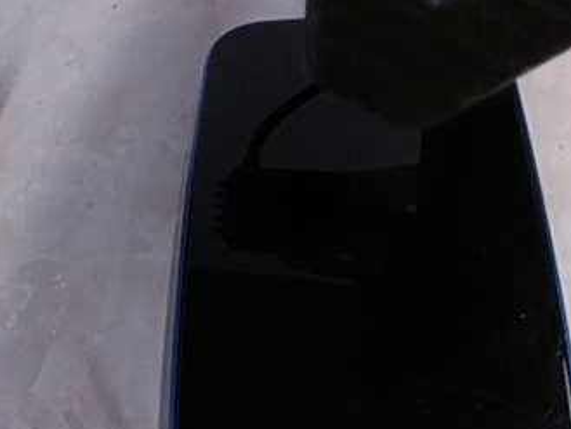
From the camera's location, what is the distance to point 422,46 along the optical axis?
0.180 feet

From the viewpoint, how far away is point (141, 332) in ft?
0.397

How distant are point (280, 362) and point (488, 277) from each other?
0.132 feet

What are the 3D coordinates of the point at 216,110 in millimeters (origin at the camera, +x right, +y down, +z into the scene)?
(-15, -23, 134)

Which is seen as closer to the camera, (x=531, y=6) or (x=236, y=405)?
(x=531, y=6)

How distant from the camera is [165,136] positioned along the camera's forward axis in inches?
5.69

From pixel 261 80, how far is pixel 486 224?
0.059m

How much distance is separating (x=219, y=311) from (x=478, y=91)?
2.70 inches

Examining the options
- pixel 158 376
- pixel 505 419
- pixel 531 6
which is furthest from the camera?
pixel 158 376

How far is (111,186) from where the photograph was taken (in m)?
0.140

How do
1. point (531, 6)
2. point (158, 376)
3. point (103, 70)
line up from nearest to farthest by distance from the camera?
point (531, 6) → point (158, 376) → point (103, 70)

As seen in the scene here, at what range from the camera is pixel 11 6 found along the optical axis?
0.608ft

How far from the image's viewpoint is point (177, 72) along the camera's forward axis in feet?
0.507

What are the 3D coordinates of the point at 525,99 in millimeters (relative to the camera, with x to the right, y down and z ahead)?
(55, -28, 134)

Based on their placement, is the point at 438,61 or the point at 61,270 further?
the point at 61,270

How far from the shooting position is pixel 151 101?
0.151 metres

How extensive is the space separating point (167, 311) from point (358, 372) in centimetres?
4.3

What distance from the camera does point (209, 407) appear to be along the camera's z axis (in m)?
0.102

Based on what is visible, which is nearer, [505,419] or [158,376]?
[505,419]

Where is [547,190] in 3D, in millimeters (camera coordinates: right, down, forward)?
(55, -6, 122)

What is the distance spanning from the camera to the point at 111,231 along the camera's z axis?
0.134 m

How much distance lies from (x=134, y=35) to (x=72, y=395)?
0.098m

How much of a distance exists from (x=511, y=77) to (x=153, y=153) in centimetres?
10.2
